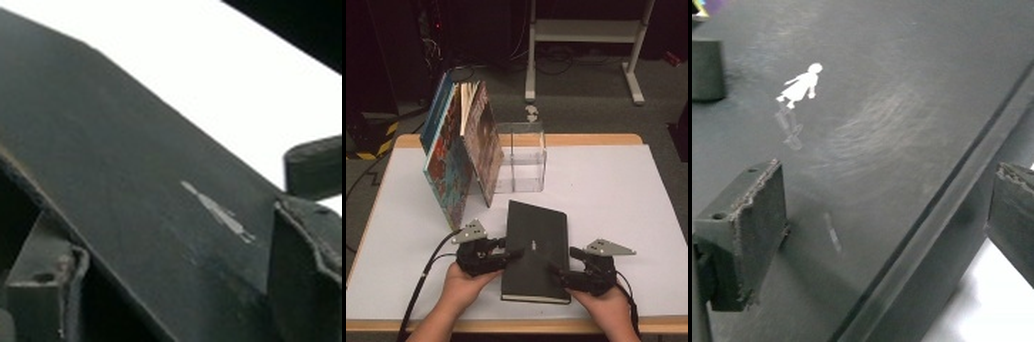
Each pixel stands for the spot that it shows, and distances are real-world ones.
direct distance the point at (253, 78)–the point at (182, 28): 7.1 cm
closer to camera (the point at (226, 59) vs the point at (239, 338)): the point at (239, 338)
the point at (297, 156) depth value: 21.8 cm
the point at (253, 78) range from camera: 39.7 cm
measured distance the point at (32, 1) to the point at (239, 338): 30.4 cm
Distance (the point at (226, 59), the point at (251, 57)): 3.6 cm
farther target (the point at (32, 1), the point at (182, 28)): the point at (182, 28)
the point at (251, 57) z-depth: 43.3 cm
